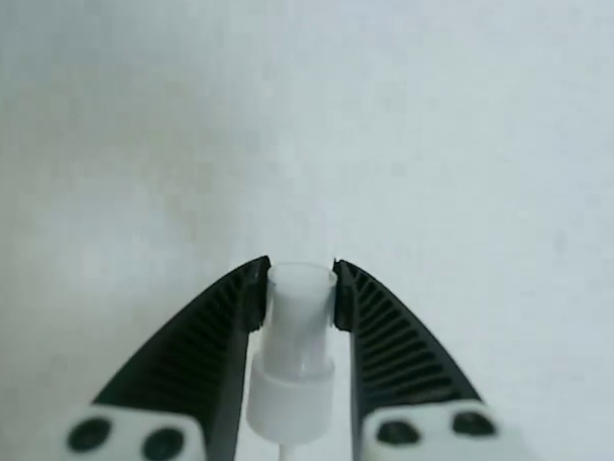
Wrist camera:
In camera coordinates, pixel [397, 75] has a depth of 18.5 cm.
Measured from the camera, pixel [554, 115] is 19.7 cm away.
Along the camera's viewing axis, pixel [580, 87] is 19.7 cm out.
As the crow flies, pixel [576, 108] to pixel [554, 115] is 1.1 cm.
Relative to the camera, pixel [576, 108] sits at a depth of 19.8 cm.
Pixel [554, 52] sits 19.2 cm from the camera.
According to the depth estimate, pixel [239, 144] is 18.2 cm from the camera.
